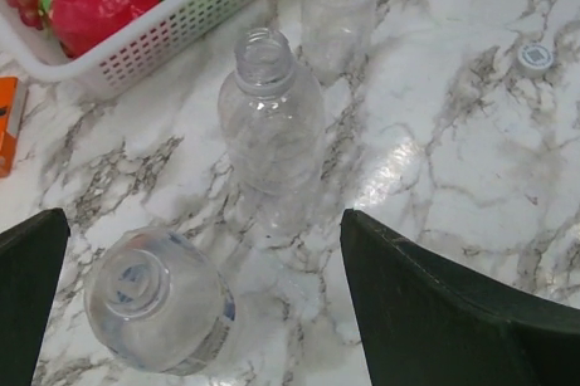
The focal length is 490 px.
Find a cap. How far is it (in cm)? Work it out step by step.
Pixel: (536, 59)
Edge pixels: (521, 72), (545, 48)
Apparent size = sqrt((545 - 521)^2 + (72 - 48)^2) = 34 px
Physical size ≈ 3.0 cm
Depth = focal length * physical size / apparent size = 490 * 3.0 / 34 = 43.2 cm
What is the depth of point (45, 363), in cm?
39.2
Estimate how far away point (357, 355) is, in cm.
36.4
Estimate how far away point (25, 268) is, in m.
0.12
